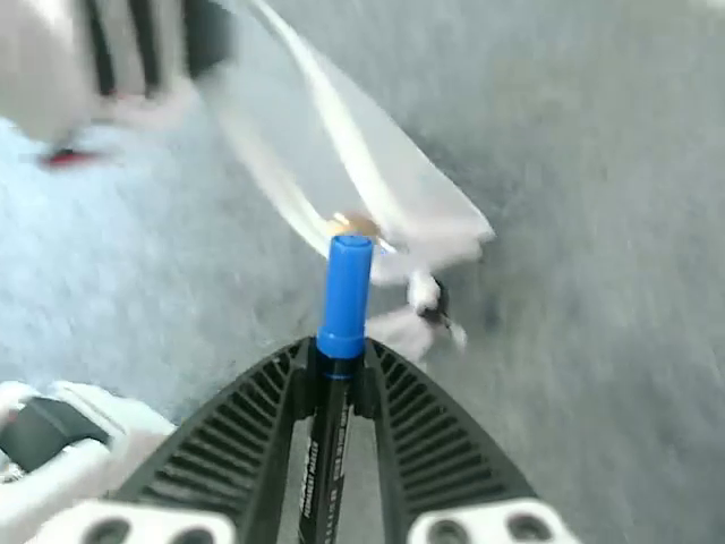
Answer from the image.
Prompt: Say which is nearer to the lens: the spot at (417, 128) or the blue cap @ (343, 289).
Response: blue cap @ (343, 289)

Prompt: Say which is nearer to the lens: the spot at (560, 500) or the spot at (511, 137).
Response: spot at (560, 500)

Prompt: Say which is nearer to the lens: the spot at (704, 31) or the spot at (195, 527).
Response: spot at (195, 527)

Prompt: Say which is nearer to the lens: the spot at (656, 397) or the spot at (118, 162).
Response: spot at (656, 397)

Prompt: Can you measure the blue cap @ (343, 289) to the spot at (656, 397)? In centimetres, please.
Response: 27.5

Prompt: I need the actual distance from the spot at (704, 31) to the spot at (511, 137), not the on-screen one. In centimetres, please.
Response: 18.1

